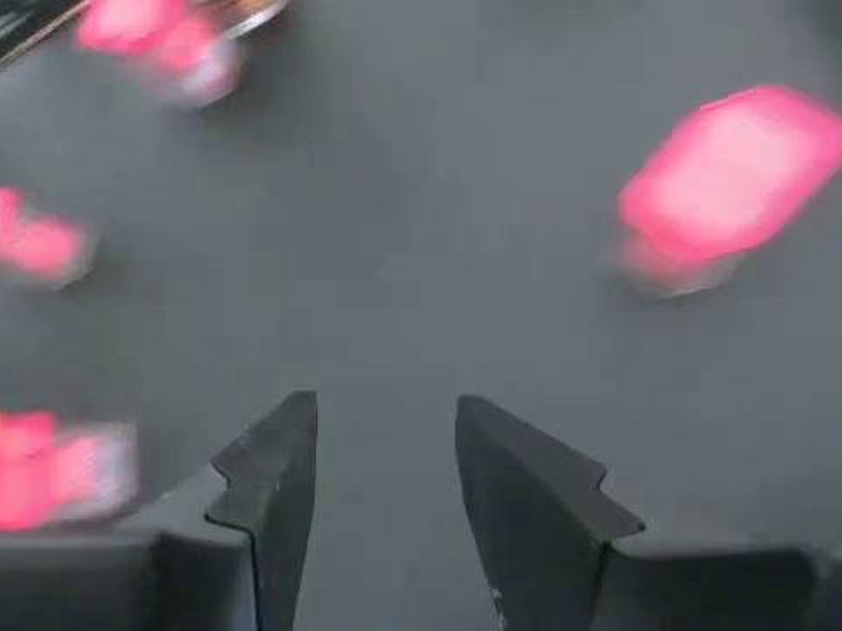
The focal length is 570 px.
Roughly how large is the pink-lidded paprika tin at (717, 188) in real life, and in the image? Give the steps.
Actual span ~ 13.2 cm
Edges: (631, 275), (807, 99)
Span in the image = sqrt((807 - 631)**2 + (275 - 99)**2) = 249 px
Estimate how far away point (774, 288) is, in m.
0.298
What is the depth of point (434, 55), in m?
0.392
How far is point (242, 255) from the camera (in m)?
0.418
